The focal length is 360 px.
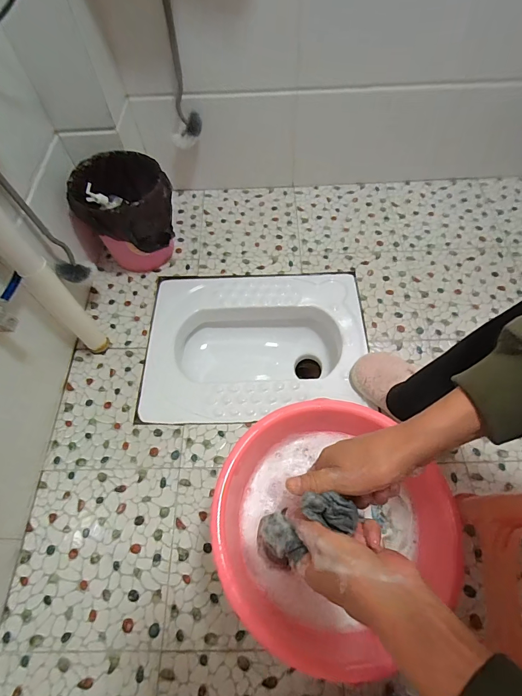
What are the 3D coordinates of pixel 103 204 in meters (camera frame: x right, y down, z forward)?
(-0.418, -0.380, 0.945)

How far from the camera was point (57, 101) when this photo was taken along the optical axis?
2.528 ft

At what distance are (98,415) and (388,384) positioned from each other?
2.140 ft

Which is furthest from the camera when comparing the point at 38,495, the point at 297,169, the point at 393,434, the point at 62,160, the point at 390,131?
the point at 297,169

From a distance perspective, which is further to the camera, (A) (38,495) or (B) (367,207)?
(B) (367,207)

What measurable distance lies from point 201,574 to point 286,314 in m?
0.637

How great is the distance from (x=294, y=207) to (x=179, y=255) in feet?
1.295

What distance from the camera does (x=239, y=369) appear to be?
1.021m

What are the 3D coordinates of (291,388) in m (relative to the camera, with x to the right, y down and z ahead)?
(0.072, 0.096, 0.845)

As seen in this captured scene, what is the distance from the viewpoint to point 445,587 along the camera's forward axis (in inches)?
19.40

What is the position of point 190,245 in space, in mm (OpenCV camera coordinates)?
(-214, -309, 1076)

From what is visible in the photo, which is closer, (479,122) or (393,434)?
(393,434)

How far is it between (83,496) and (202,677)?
1.267 feet

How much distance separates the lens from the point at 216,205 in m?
1.151

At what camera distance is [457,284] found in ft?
3.191

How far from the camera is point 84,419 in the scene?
2.687 feet

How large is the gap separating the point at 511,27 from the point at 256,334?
0.963 meters

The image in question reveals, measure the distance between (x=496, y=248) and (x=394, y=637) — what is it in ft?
3.582

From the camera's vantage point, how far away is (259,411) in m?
0.829

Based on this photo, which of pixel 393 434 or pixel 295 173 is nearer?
pixel 393 434

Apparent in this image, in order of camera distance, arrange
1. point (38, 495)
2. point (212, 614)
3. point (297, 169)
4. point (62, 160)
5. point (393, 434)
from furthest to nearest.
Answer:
point (297, 169), point (62, 160), point (38, 495), point (212, 614), point (393, 434)

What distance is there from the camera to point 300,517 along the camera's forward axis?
0.349 m

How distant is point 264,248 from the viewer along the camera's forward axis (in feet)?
3.491
